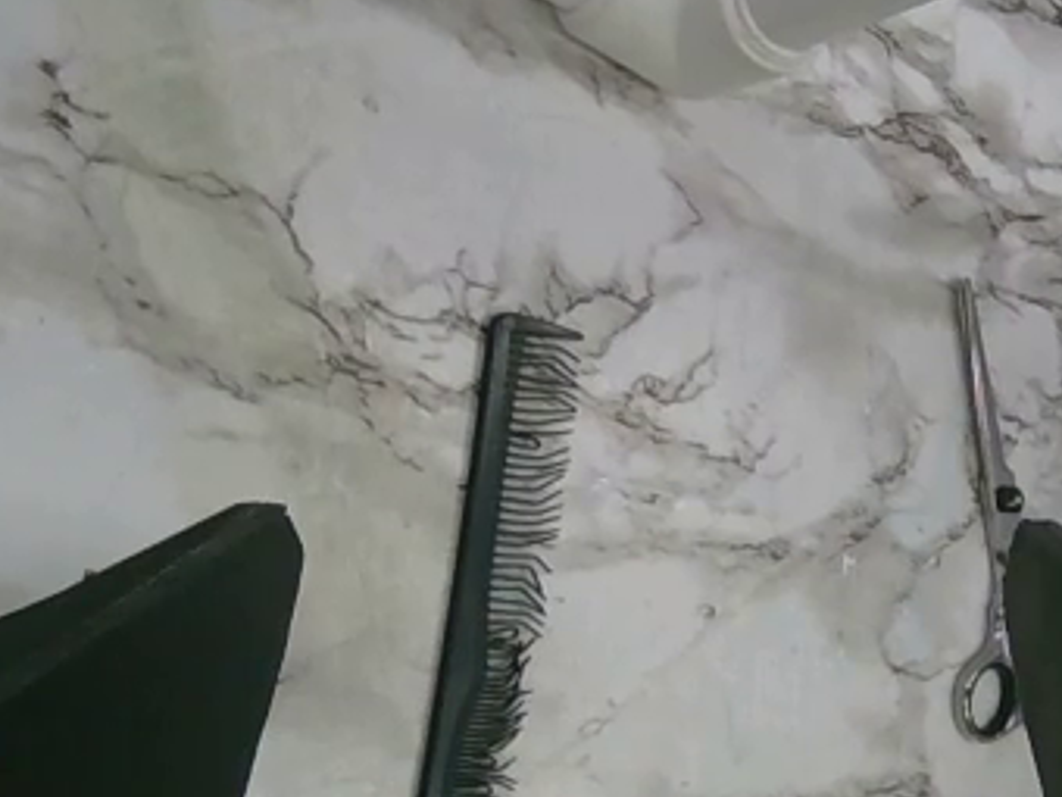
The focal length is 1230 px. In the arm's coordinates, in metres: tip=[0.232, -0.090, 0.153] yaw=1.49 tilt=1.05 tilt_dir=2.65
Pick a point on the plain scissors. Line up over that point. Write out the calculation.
Plain scissors: at (976, 676)
Going straight down, the gripper lands at: (284, 505)
Offset right in the image ≈ 0.216 m
Offset up in the image ≈ -0.060 m
Image right, in the arm's axes = (cos(yaw), sin(yaw)) = (cos(1.49), sin(1.49)) = (0.081, 0.997)
Image up, in the arm's axes = (-sin(yaw), cos(yaw)) = (-0.997, 0.081)
Move = offset right * image right + offset up * image up = 0.216 * (0.081, 0.997) + (-0.060) * (-0.997, 0.081) = (0.077, 0.210) m
Target = tip + move = (0.232, -0.090) + (0.077, 0.210) = (0.309, 0.120) m
Distance to move = sqrt(0.077^2 + 0.210^2) = 0.224 m
Lined up already (within 0.02 m)? 0.224 >= 0.02, so no
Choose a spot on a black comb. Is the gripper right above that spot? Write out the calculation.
Black comb: at (526, 420)
Going straight down, the gripper lands at: (284, 505)
Offset right in the image ≈ 0.058 m
Offset up in the image ≈ 0.019 m
Image right, in the arm's axes = (cos(yaw), sin(yaw)) = (cos(1.49), sin(1.49)) = (0.081, 0.997)
Image up, in the arm's axes = (-sin(yaw), cos(yaw)) = (-0.997, 0.081)
Move = offset right * image right + offset up * image up = 0.058 * (0.081, 0.997) + 0.019 * (-0.997, 0.081) = (-0.014, 0.059) m
Target = tip + move = (0.232, -0.090) + (-0.014, 0.059) = (0.218, -0.031) m
Distance to move = sqrt((-0.014)^2 + 0.059^2) = 0.061 m
Lined up (within 0.02 m)? 0.061 >= 0.02, so no
